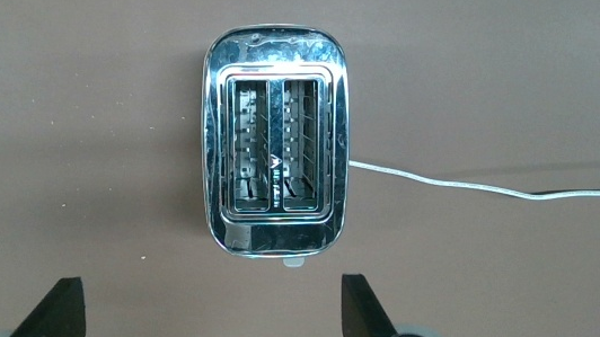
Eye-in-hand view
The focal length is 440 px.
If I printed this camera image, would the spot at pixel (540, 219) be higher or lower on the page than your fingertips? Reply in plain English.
The spot at pixel (540, 219) is higher in the camera image.
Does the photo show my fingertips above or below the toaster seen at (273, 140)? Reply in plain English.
In the photo, the fingertips are below the toaster seen at (273, 140).
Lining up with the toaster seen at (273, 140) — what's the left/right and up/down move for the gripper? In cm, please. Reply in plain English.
Roughly 4.7 cm to the right and 0.9 cm up.
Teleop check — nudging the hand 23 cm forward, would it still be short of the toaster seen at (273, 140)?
Yes.
